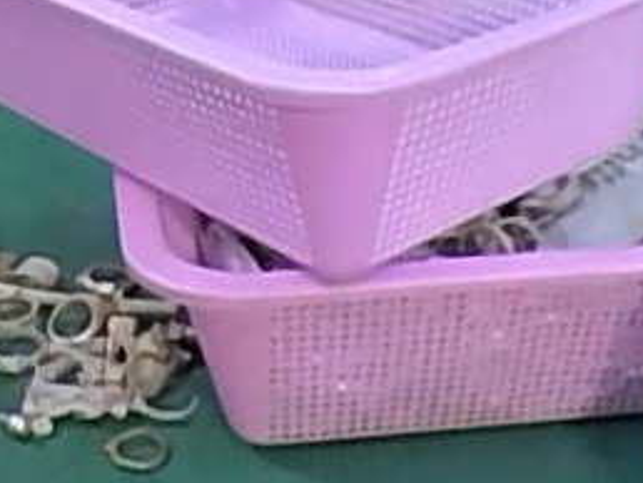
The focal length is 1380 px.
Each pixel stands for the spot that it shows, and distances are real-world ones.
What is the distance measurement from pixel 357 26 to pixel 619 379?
188 mm

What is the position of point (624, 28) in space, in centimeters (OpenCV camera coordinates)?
(8.6, -6.0, 39.1)

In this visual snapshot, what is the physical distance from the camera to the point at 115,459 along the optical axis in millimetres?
445

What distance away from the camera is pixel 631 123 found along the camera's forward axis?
442 mm

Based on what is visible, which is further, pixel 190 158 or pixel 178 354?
pixel 178 354

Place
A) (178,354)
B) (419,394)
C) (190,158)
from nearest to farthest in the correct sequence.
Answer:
(190,158) → (419,394) → (178,354)

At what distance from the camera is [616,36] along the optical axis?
39.2cm

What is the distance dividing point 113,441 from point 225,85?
0.509 ft

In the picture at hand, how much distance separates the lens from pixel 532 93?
1.244 feet

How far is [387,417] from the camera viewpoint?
0.449m

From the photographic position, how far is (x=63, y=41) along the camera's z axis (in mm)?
384

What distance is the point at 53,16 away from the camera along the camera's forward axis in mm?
377

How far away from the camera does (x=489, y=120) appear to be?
0.380 metres

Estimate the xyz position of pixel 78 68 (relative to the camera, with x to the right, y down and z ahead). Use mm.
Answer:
(-69, -49, 393)

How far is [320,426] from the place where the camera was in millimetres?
445

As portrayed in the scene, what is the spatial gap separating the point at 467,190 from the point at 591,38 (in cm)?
6.2

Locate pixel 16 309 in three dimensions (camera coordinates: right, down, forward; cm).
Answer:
(-11.4, 2.6, 51.6)

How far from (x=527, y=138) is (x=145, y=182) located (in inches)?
4.63

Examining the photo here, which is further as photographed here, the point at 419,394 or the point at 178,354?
the point at 178,354

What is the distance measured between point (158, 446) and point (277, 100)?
159mm

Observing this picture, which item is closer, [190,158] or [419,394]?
[190,158]

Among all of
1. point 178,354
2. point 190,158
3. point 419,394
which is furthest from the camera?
point 178,354

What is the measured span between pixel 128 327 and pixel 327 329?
0.110 metres
